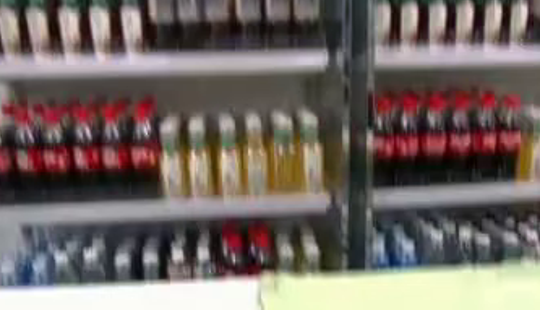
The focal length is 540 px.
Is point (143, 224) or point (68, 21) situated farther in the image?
point (143, 224)

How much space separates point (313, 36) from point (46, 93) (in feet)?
2.666

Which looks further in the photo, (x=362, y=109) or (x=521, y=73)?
(x=521, y=73)

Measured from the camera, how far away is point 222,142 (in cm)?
137.9

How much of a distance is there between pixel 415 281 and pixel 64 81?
4.203 feet

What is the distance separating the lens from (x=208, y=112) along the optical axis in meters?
1.646

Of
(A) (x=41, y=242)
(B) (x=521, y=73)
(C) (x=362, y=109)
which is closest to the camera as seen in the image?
(C) (x=362, y=109)

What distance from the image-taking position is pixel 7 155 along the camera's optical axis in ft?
4.352

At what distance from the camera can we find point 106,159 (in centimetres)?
134.2

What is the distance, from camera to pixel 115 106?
146.1 cm

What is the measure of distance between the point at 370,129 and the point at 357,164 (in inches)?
3.56

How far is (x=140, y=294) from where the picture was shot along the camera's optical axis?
640mm

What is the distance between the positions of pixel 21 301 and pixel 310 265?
90.4 centimetres

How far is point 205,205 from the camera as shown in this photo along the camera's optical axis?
4.429ft

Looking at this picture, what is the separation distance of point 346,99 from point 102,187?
647mm

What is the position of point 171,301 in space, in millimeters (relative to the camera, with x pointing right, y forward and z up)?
(-117, 619, -172)

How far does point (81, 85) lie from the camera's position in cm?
160.8

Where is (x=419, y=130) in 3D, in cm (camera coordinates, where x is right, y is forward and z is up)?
(39.5, 143.1, 6.2)

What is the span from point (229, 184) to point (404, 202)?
460 mm

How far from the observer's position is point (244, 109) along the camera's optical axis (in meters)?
1.662

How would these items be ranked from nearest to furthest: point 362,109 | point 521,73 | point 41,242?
point 362,109 < point 41,242 < point 521,73

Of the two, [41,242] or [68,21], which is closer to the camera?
[68,21]

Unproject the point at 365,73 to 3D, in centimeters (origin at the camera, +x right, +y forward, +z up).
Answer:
(22.4, 128.1, 18.6)
